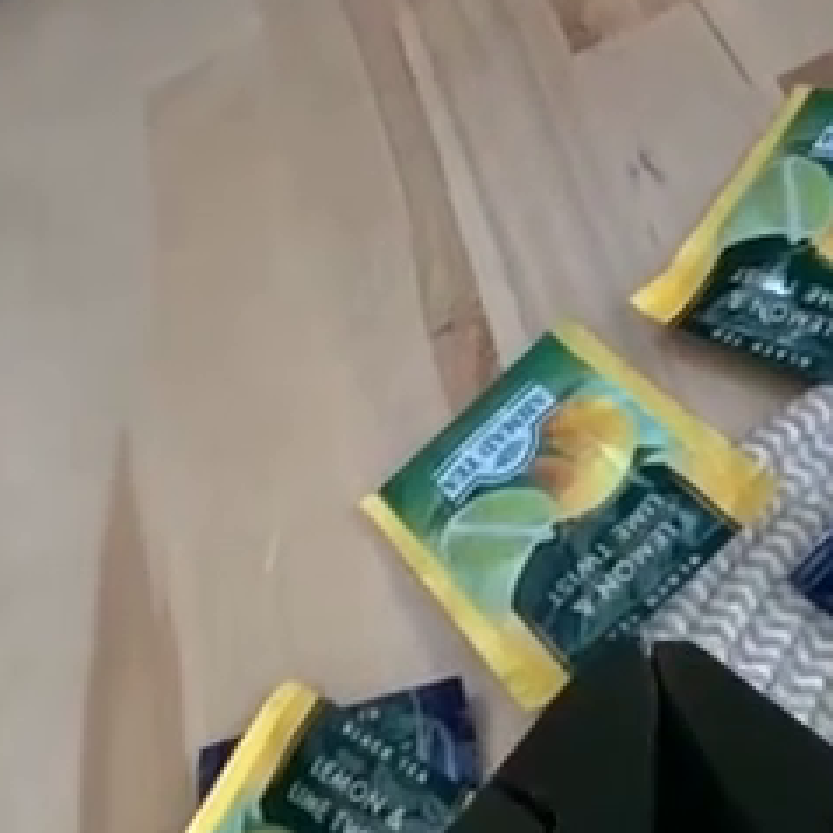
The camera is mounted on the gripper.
Any idea how wide the lemon-lime sachet at (554, 516) is?
A) 6cm B) 3cm
=> A
Estimate the camera's range to the lemon-lime sachet at (554, 516).
A) 47cm B) 24cm
=> B
